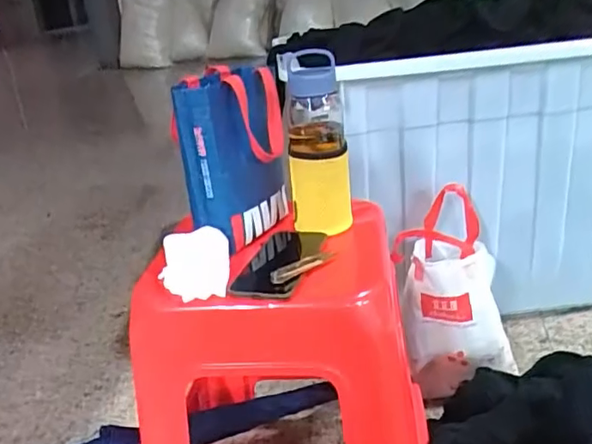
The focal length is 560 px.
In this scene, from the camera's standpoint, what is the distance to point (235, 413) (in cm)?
87.3

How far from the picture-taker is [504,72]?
101.2 cm

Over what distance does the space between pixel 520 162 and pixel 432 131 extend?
0.645ft

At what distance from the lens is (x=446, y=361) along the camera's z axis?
1055 millimetres

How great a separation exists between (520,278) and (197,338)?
84.5cm

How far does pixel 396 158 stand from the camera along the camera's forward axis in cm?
111.5

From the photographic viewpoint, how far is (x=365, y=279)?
0.61m

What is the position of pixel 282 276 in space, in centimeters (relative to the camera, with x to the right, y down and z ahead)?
(-1.5, 6.0, 61.6)

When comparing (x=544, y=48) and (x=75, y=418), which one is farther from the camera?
(x=75, y=418)

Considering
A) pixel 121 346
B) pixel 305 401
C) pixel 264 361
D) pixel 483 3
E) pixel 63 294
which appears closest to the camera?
pixel 264 361

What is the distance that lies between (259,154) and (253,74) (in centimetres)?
9.9

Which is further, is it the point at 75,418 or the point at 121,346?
the point at 121,346

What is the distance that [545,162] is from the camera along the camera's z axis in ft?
3.61

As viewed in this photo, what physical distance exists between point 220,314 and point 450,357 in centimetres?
59.3

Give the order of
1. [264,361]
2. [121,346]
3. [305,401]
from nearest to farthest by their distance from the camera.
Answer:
[264,361] → [305,401] → [121,346]

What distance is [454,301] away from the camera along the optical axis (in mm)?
982

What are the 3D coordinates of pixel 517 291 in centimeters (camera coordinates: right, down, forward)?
(49.6, 15.6, 124.1)

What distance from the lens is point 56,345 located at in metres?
1.36

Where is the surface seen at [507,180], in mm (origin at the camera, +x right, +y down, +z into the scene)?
(428, -84, 1124)

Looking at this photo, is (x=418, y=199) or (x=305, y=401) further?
(x=418, y=199)

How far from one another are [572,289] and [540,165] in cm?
31.8

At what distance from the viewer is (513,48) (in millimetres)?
1016

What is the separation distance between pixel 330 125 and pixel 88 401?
863 mm
